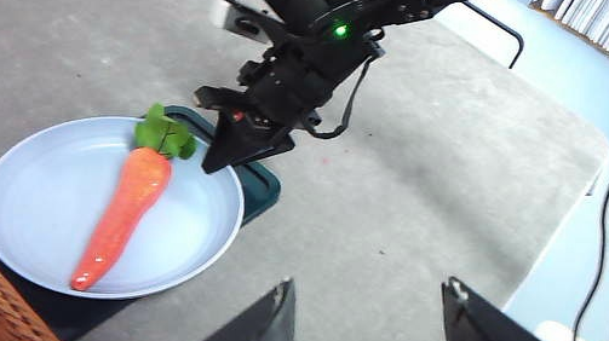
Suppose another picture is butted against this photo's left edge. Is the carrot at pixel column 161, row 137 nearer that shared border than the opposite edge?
yes

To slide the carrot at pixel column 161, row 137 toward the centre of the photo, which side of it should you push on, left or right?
left

